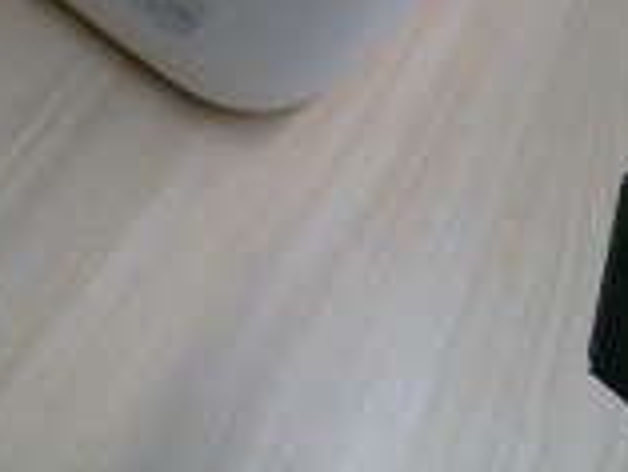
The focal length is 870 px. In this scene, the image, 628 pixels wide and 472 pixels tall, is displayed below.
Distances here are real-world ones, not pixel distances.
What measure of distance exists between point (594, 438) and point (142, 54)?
0.492 feet

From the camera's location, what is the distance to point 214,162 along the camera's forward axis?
231 mm

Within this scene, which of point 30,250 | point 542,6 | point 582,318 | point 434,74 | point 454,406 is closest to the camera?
point 30,250

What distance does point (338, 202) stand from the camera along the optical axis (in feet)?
0.790

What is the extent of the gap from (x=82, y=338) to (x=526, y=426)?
0.358ft

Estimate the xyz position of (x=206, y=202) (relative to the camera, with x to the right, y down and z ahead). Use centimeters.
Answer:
(-2.8, -0.9, 22.4)

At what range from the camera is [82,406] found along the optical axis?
18.4 cm

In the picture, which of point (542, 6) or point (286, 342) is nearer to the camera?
point (286, 342)

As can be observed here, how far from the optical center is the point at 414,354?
0.224m

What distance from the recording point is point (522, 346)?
23.8cm

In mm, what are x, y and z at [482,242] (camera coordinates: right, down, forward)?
(45, 1, 252)

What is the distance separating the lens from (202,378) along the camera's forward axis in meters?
0.198

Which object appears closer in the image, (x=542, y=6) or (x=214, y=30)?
(x=214, y=30)

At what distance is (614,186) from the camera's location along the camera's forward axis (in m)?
0.286

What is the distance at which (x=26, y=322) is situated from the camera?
0.188m

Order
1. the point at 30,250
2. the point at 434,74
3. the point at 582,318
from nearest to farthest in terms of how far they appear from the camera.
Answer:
the point at 30,250 < the point at 582,318 < the point at 434,74

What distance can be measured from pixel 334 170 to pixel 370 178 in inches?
0.43

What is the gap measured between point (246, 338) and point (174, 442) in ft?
0.103

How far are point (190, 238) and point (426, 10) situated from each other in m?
0.132

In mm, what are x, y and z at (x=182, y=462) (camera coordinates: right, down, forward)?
(-28, 48, 187)

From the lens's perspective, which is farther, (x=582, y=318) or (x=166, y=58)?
(x=582, y=318)

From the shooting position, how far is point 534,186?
0.272 m

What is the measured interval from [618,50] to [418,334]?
0.513 feet
